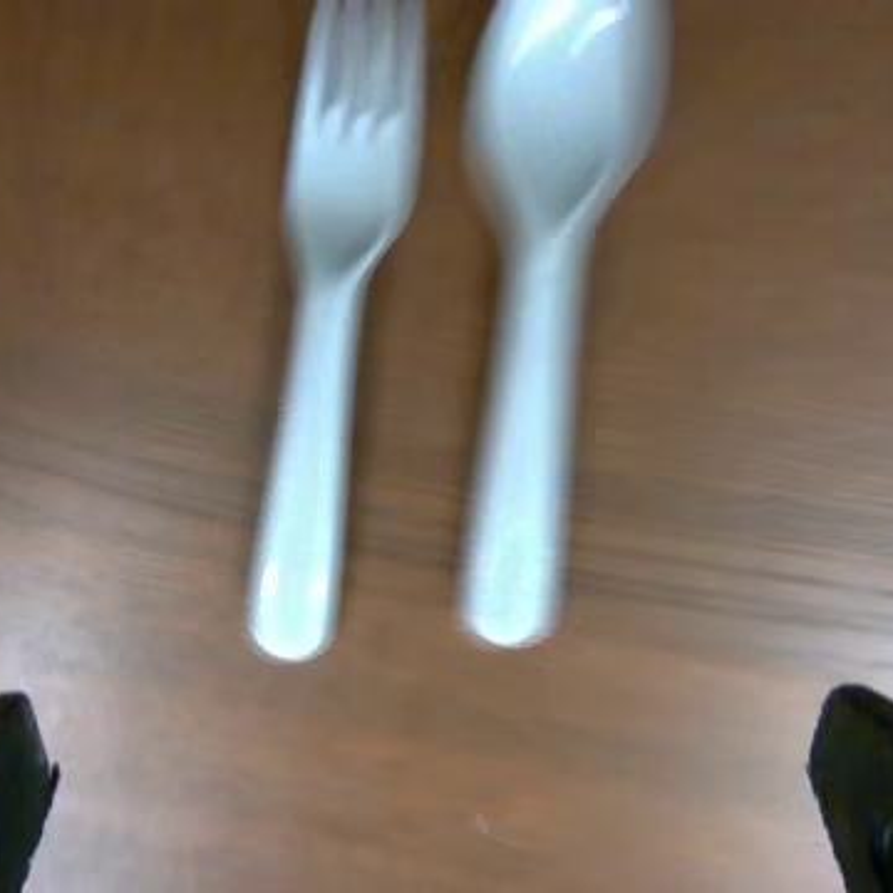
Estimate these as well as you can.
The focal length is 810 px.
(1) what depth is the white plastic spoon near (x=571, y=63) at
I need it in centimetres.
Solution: 16.2 centimetres
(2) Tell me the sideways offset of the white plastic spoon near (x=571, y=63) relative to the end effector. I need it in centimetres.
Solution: right by 2.7 centimetres
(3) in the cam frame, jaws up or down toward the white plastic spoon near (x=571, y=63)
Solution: up
